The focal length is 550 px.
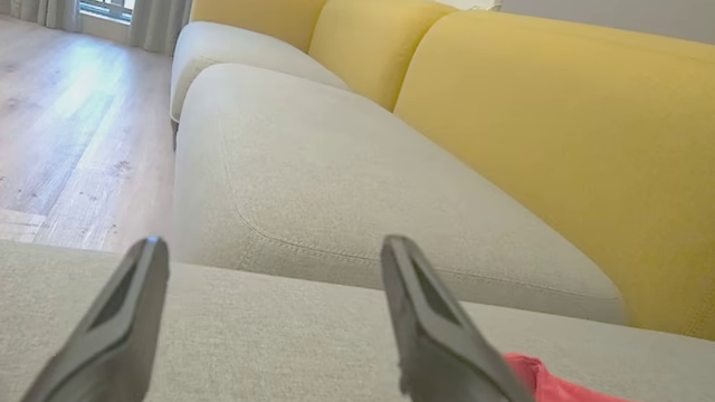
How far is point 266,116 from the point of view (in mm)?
950

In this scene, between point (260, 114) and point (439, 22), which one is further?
point (439, 22)

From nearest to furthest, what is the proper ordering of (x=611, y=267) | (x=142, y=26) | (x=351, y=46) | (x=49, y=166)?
1. (x=611, y=267)
2. (x=49, y=166)
3. (x=351, y=46)
4. (x=142, y=26)

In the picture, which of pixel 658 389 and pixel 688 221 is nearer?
pixel 658 389

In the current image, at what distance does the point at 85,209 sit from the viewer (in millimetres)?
1161

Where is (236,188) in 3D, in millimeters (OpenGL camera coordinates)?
(-148, 16, -656)

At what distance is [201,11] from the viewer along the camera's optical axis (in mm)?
2568

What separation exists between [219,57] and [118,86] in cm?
87.2

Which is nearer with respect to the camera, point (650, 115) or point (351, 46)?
point (650, 115)

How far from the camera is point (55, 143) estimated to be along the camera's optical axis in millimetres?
1456

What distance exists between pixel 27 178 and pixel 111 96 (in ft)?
3.173

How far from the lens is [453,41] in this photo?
146.9 cm

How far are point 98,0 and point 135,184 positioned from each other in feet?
8.108

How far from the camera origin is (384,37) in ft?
6.024

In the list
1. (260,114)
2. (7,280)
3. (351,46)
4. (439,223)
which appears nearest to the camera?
(7,280)

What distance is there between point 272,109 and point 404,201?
0.393m

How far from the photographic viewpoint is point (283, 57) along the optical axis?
1939mm

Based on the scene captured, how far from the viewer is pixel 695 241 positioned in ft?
2.484

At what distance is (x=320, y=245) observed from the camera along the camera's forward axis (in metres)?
0.587

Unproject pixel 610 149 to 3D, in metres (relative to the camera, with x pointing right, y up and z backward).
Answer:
(0.387, 0.080, -0.911)

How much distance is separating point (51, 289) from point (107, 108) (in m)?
1.827

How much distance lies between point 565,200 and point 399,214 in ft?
1.320

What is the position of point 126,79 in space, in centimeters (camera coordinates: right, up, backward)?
(-105.6, 56.2, -239.5)
